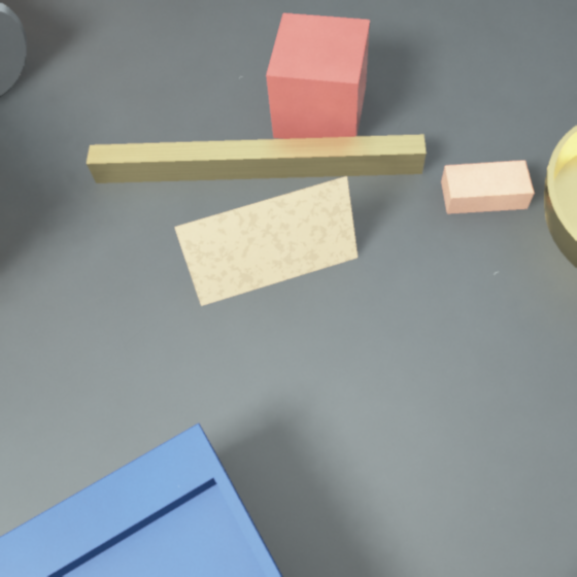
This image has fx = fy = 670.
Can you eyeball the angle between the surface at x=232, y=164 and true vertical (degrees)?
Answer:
2
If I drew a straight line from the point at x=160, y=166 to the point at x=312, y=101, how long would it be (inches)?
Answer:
4
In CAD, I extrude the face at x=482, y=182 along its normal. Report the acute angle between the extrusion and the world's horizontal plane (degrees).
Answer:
90
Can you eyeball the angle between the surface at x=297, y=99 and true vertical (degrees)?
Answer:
0
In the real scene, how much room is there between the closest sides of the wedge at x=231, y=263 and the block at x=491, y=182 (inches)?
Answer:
2
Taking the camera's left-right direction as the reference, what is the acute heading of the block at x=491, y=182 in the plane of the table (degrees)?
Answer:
2
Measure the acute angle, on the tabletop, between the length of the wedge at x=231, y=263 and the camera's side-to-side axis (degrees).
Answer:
18
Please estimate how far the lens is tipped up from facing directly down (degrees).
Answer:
29
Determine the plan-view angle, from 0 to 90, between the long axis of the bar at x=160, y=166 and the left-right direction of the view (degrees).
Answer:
1
